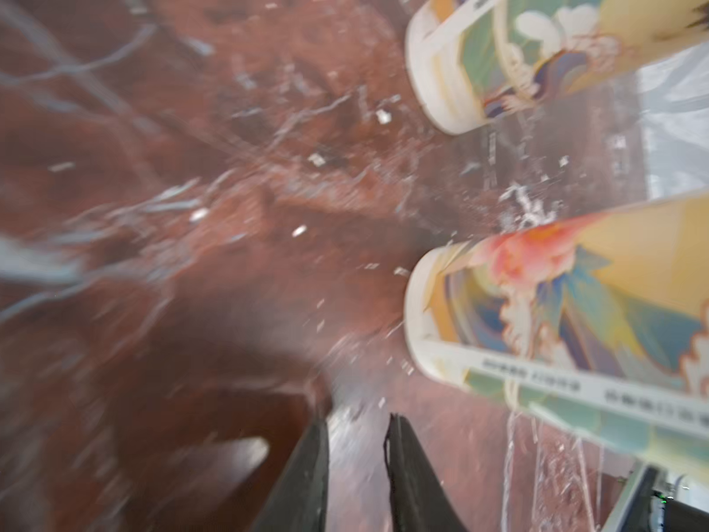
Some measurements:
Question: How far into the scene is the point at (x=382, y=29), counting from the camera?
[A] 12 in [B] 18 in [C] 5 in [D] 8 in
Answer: C

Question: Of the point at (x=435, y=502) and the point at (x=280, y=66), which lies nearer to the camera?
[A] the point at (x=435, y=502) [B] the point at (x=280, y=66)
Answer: A

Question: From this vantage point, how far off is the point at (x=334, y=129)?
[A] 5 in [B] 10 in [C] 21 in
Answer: A

